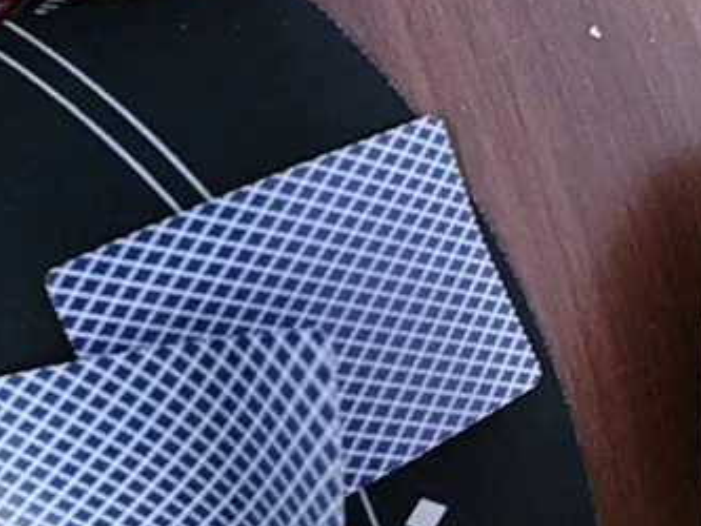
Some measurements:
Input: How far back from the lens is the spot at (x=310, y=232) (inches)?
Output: Close to 5 inches.
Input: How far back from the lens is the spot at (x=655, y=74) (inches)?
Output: Close to 7 inches.
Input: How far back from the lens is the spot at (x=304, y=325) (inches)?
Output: Close to 5 inches.
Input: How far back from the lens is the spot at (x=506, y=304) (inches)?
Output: Close to 6 inches.
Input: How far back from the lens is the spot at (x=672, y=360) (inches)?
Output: Close to 7 inches.
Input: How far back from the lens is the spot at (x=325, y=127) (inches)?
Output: Close to 6 inches.
